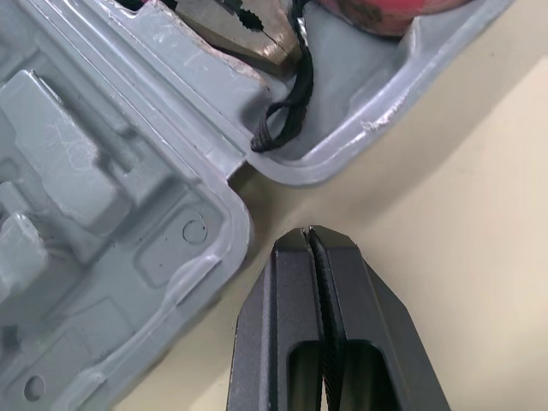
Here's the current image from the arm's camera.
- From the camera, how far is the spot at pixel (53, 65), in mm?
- 114 mm
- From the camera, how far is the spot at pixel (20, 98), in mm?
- 112 mm
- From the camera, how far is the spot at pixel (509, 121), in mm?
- 99 mm
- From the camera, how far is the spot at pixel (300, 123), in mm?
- 94 mm
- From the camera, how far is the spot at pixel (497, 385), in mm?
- 87 mm
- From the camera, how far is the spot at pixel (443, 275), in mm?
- 94 mm
